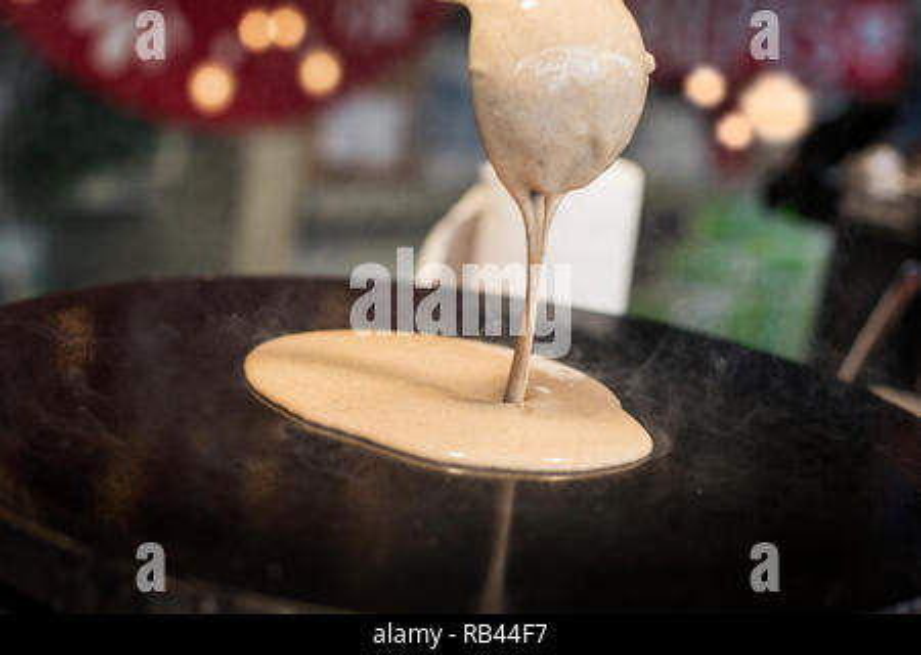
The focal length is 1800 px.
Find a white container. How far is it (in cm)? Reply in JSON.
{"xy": [569, 240], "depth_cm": 112.4}
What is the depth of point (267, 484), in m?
0.78
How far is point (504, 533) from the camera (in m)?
0.77
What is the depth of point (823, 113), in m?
1.61
